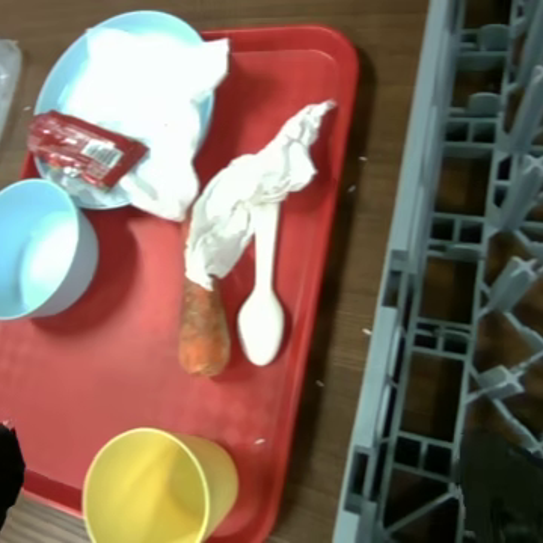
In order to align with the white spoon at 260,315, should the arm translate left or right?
right
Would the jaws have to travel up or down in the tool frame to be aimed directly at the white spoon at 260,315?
down
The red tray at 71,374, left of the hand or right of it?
left
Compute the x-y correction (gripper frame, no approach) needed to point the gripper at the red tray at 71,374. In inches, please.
5.4 inches to the left, 6.8 inches down
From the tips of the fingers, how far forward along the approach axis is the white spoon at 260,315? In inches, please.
roughly 9.2 inches
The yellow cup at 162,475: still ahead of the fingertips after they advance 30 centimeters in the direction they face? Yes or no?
no
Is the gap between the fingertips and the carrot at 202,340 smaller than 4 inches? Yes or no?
no
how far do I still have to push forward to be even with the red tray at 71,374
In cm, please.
roughly 25.4 centimeters
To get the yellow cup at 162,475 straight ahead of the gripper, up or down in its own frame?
down
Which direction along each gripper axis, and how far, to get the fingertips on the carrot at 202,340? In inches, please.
0.9 inches to the left, 4.3 inches down, 8.2 inches forward
